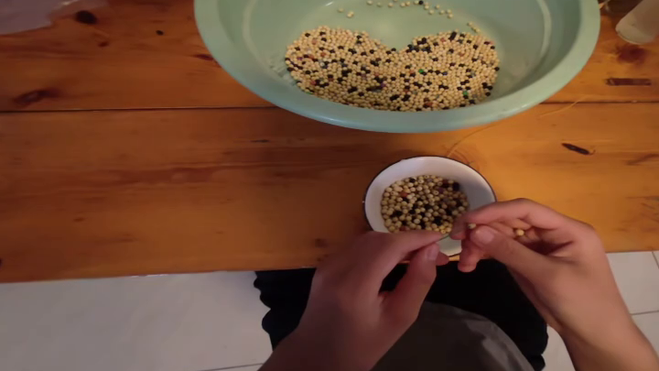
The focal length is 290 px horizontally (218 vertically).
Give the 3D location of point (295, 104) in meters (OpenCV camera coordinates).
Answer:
(-0.024, -0.079, 0.213)

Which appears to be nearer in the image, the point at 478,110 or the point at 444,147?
the point at 478,110

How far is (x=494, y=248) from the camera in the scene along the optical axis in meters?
0.164

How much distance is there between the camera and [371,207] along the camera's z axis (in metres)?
0.256

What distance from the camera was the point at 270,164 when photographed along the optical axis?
0.324 meters

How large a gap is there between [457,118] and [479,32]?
23.9 cm

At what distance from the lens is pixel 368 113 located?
20.1 cm

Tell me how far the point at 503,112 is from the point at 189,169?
1.012ft

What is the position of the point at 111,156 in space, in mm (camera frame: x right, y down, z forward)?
(-217, -43, 353)

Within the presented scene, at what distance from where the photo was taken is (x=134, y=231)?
328mm

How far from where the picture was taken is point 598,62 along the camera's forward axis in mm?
275

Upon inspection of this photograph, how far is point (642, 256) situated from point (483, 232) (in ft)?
2.784

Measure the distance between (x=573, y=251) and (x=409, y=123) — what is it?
0.147m

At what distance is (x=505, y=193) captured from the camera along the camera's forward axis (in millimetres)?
270

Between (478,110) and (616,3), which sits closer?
(478,110)

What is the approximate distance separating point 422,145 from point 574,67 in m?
0.161

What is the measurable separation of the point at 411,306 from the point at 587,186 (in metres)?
0.253

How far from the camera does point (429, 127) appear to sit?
0.193 metres

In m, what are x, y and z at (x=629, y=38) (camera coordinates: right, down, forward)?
(0.381, -0.249, 0.267)

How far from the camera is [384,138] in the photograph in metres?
0.304
